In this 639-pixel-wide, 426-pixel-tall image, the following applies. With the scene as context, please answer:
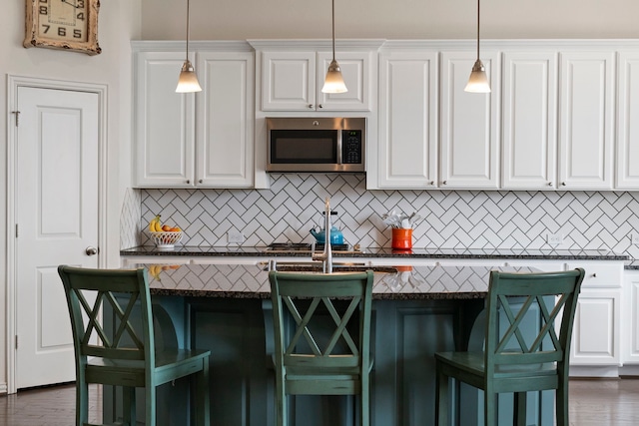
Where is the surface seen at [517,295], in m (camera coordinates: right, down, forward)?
(0.76, 0.32, 2.61)

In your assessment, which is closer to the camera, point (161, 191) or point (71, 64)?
point (71, 64)

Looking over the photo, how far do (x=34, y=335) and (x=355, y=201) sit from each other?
2.59 m

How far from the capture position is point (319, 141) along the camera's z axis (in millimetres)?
5164

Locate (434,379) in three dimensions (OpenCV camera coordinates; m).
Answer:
(0.52, 0.75, 3.05)

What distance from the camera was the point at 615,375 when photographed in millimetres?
5043

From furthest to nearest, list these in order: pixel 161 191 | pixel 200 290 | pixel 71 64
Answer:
1. pixel 161 191
2. pixel 71 64
3. pixel 200 290

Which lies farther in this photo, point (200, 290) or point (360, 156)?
point (360, 156)

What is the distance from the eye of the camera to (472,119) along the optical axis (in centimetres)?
514

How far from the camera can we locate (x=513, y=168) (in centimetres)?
514

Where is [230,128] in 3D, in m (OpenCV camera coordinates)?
(-0.68, -0.65, 5.21)

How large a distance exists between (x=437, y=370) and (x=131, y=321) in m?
1.43

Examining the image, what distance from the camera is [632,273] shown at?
4949mm

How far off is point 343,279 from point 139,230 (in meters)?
3.40

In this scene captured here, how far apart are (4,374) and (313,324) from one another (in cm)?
257

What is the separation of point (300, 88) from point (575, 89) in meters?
2.06

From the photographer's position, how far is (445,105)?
5141mm

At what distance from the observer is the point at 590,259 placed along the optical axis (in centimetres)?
490

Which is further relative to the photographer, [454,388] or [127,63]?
[127,63]

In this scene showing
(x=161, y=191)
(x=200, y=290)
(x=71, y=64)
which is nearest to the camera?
(x=200, y=290)

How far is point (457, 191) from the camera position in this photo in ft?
18.1

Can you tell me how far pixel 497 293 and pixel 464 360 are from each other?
379 mm

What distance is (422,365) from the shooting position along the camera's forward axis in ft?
9.96
